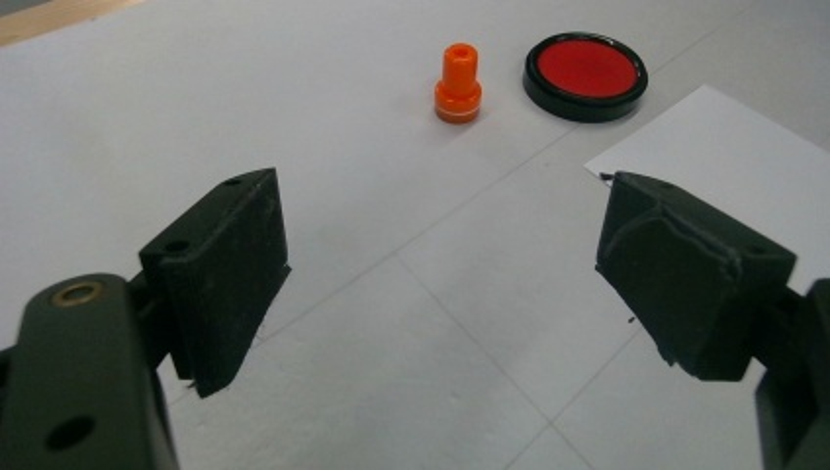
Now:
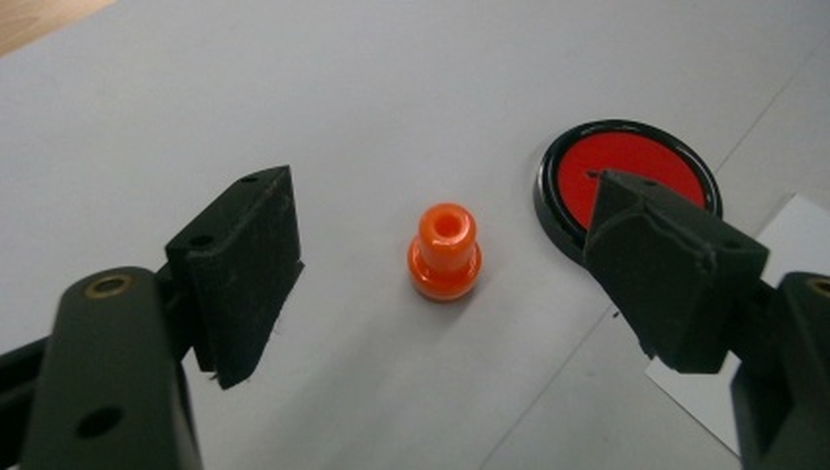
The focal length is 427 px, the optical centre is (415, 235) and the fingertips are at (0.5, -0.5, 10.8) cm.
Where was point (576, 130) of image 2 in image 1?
[551, 38]
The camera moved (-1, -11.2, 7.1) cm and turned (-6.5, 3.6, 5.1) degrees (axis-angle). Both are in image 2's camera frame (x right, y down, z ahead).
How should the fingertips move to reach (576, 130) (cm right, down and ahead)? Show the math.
In image 1: (551, 38)
Lens distortion: small
With the camera's turn undone = (551, 38) rotated by (6.5, -3.6, -5.1) degrees = (509, -31)
Shift in y = -31 - 130 = -161 px
Pixels from centre = -31 - 235 = -266 px
Depth = (focal length * move down - pixels from centre * move ahead) / shift = (427 * (-11.2) - (-266) * 7.1) / (-161) = (-4782.4 - (-1888.6)) / (-161) = -2893.8 / (-161) = 18.0 cm
Right of the camera = (x - centre x) * depth / focal length = (576 - 415) * 18.0 / 427 = 6.8 cm
Down from the camera = (y - centre y) * depth / focal length = (130 - 235) * 18.0 / 427 = -4.4 cm
Offset = (right, down, depth) - fingertips = (6.8, -4.4, 18.0) - (0.5, -0.5, 10.8) = (6.3, -3.9, 7.2) cm
Between the fingers? no
